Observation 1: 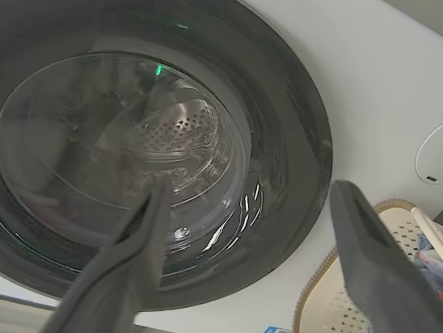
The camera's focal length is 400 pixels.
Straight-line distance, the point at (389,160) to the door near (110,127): 34.8 cm.
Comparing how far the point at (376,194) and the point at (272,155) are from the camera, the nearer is the point at (272,155).
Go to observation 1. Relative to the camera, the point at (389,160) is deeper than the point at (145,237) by 40.5 cm.
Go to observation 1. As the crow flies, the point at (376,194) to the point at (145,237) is 48.9 cm.
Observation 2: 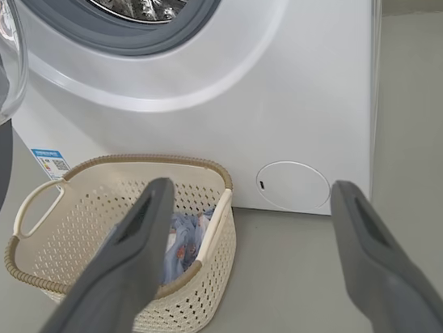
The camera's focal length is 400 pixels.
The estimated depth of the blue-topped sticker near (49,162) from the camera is 71.4 cm.
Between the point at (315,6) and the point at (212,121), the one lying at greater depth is the point at (212,121).
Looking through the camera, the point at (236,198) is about 61.6 cm away.
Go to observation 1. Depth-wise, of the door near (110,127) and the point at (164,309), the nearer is the door near (110,127).
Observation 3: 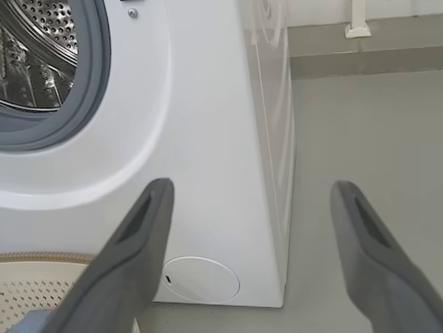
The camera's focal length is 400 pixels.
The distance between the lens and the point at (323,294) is 57.8 cm.
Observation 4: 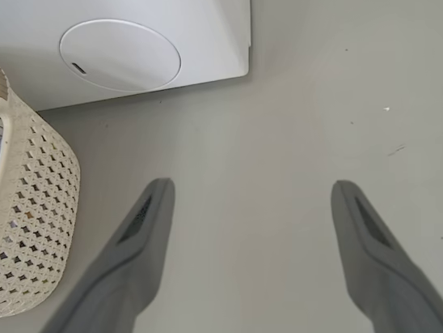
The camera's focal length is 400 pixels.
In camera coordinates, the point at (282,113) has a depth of 37.0 cm.
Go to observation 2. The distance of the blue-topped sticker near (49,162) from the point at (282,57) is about 48.4 cm.
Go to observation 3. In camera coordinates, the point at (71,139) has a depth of 44.7 cm.
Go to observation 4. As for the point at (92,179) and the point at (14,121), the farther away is the point at (92,179).
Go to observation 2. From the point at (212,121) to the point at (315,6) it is 20.6 cm.
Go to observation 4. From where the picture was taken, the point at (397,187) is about 31.6 cm away.
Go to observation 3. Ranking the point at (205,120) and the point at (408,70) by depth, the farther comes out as the point at (408,70).
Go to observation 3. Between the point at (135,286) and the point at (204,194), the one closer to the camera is the point at (135,286).
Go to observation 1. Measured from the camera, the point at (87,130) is 49.6 cm away.
